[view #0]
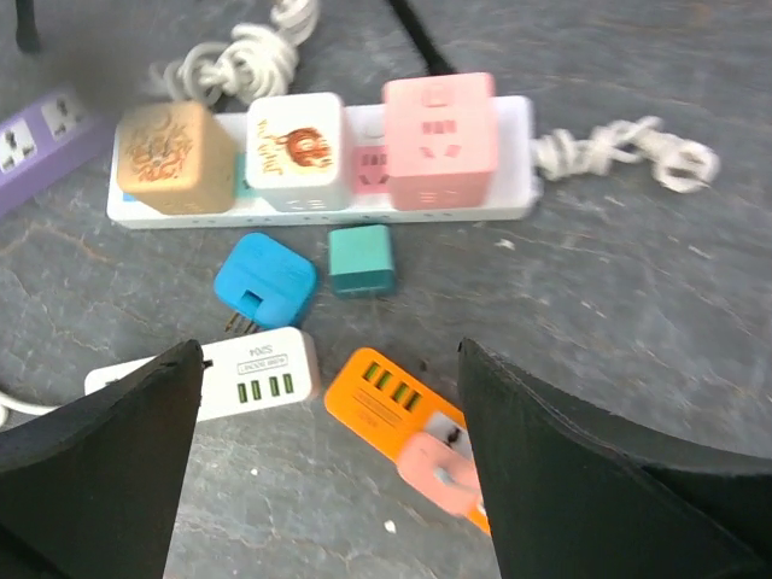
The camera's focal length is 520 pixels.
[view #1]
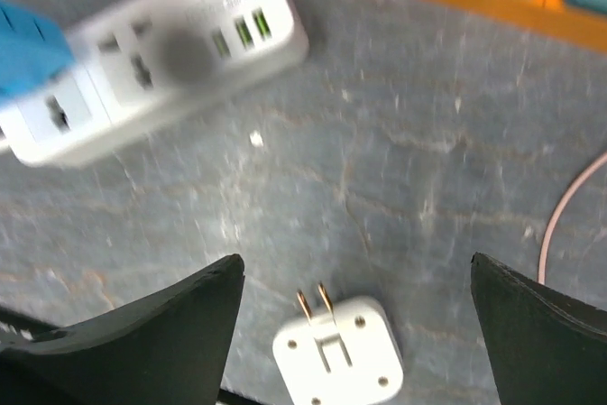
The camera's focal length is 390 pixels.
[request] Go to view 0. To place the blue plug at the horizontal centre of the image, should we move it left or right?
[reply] right
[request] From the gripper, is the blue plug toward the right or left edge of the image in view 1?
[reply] left
